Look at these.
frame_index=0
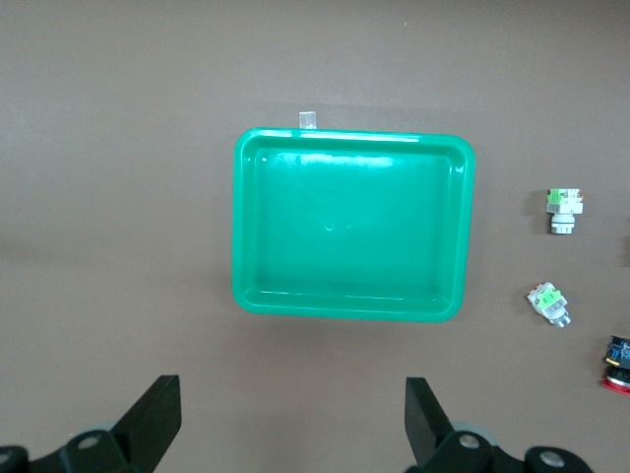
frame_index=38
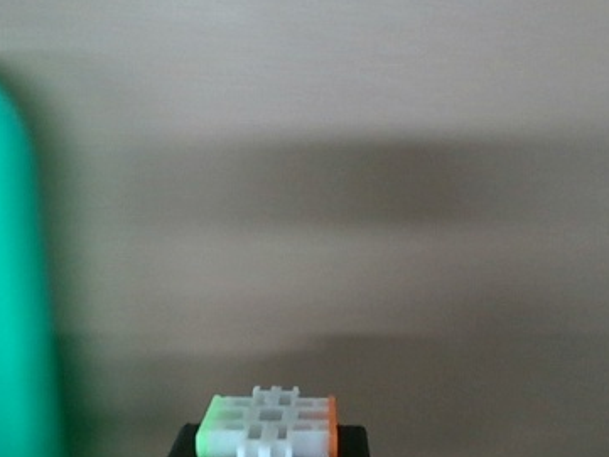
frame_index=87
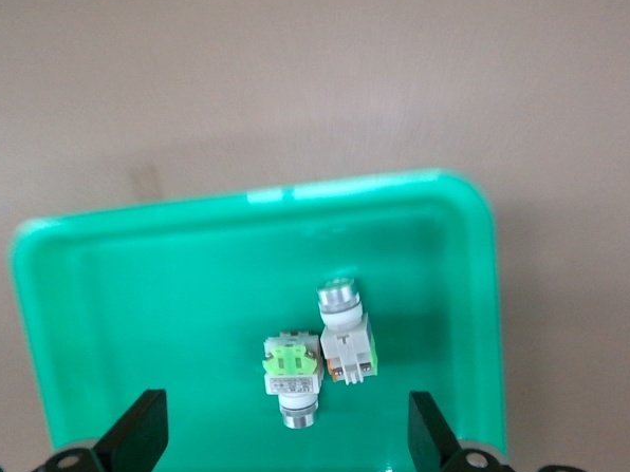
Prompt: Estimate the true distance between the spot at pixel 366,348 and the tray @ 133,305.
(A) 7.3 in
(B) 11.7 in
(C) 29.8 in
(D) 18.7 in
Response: A

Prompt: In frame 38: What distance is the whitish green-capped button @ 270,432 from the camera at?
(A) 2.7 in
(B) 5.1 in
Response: B

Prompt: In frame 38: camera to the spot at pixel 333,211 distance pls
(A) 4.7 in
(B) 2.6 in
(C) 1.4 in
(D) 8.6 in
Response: D

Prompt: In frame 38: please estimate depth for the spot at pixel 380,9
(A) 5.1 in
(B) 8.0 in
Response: B

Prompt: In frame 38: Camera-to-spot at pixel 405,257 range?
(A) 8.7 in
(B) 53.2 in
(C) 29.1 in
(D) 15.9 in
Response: A

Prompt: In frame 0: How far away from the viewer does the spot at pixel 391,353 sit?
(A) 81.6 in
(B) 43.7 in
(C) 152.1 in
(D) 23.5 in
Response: D

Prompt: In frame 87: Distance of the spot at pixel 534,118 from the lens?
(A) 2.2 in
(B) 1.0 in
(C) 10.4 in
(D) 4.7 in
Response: C

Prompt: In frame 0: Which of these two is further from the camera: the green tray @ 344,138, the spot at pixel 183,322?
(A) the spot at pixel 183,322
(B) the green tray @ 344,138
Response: A

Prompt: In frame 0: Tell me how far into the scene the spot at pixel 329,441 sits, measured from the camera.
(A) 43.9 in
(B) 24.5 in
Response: B

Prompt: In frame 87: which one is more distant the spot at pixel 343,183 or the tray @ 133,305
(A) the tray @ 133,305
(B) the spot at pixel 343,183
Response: A

